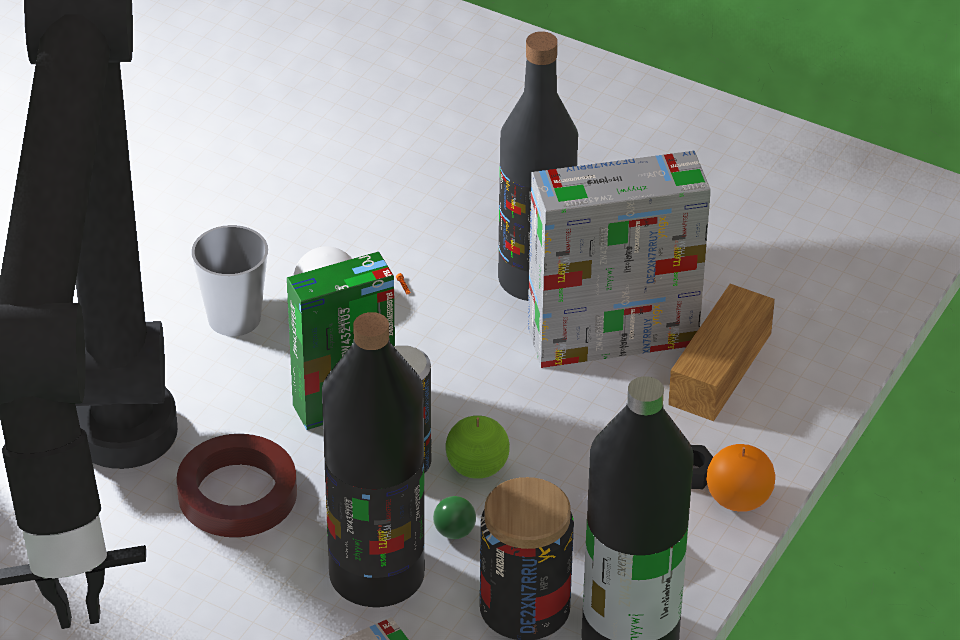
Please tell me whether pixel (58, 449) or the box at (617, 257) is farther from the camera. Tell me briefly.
The box at (617, 257) is the more distant one.

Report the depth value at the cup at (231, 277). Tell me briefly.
Roughly 294 centimeters.

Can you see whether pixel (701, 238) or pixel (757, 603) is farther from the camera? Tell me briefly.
It's pixel (757, 603).

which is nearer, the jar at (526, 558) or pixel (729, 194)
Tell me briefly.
The jar at (526, 558) is nearer.

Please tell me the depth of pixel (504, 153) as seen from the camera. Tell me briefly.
294 centimeters.

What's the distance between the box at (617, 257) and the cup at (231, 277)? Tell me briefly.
My estimate is 37 centimeters.

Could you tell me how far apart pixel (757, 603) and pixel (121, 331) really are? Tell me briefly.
Around 116 centimeters, point to point.

